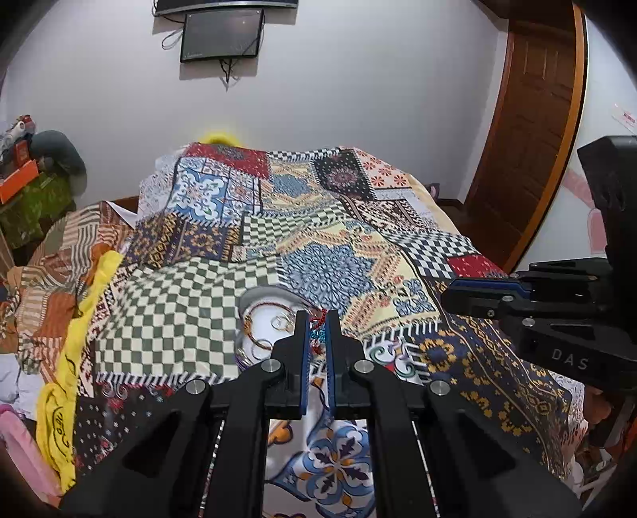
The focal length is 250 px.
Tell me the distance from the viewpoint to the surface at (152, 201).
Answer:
432 mm.
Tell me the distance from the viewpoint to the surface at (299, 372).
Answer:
76 mm.
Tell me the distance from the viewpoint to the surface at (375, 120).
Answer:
1349 mm.
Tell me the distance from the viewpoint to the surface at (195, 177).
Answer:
461 mm.
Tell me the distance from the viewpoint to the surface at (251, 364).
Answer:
206 mm.
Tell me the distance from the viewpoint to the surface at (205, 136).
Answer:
1108 mm.
